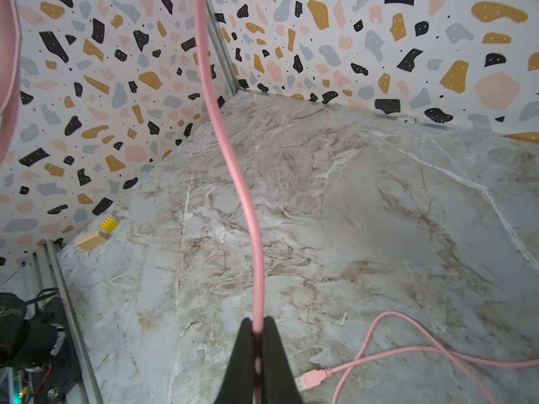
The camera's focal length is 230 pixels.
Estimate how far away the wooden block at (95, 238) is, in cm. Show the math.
True size ~ 7.0 cm
Edges: (79, 247), (107, 233)
Apparent size = sqrt((107 - 79)**2 + (247 - 233)**2) = 31 px
Distance = focal length * true size / apparent size = 230 * 7.0 / 31 = 51.9 cm
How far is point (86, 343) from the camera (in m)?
0.402
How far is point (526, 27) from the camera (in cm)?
32.1
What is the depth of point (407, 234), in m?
0.347
